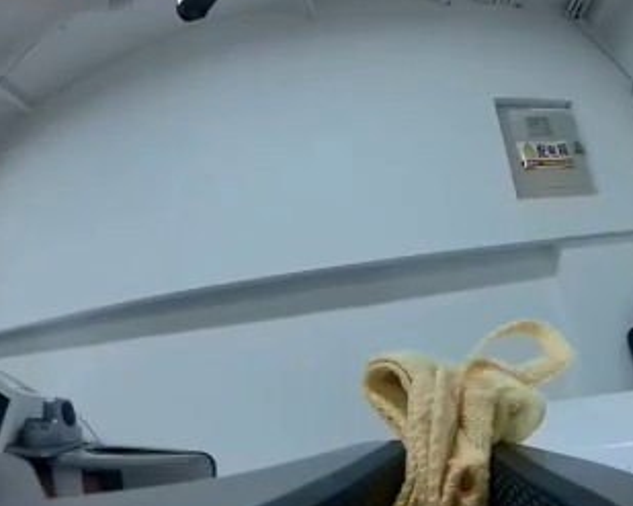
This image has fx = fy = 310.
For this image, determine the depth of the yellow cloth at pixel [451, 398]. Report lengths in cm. 8.3 cm
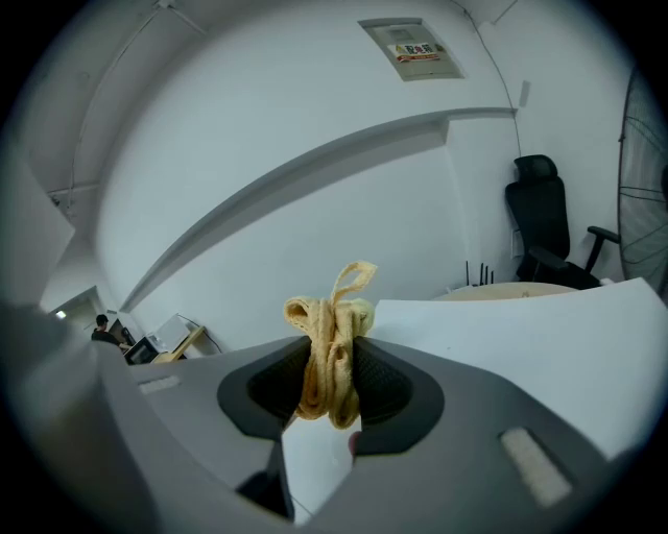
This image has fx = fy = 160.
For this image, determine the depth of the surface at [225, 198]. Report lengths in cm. 73.9 cm
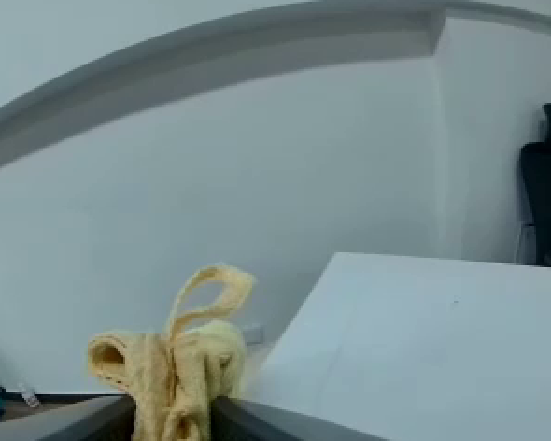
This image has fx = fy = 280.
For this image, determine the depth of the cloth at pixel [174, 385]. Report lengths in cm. 8.3 cm
